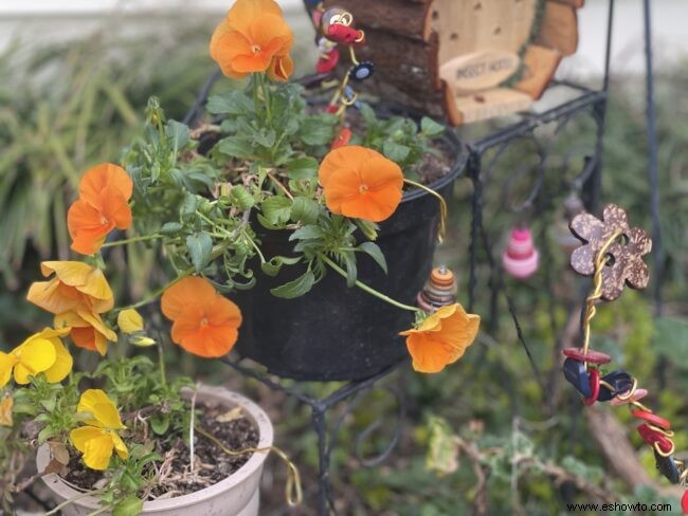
Give the depth of the curled plant stem @ <369, 288> relative to the camera. I need it in metres. ~0.797 m.
depth of the button flower garden stake @ <608, 284>
I need it in metres. ~0.759 m.
Which one is more distant from the lens: pixel <501, 88> or the red bead @ <587, 355>? Pixel <501, 88>.
Judging from the image, how far is the button flower garden stake @ <608, 284> from pixel <400, 52>? I need it in metres. ~0.236 m.
Give the depth of the black plastic pot @ <340, 308> relative to the camera. I need it in metres. ~0.831 m.
